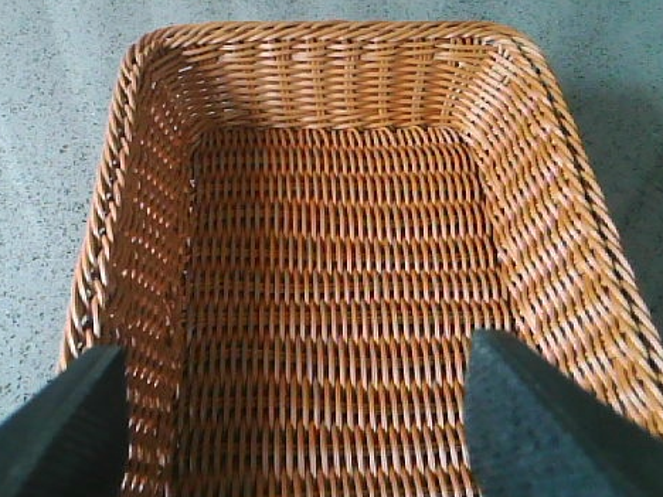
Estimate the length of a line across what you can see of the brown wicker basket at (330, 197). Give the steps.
True size ≈ 24.1 cm
Edge pixels: (72, 298), (639, 298)
Size in the image = 639 - 72 = 567 px
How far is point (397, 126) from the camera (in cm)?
44.0
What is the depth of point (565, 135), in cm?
36.1
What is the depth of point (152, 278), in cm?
34.0
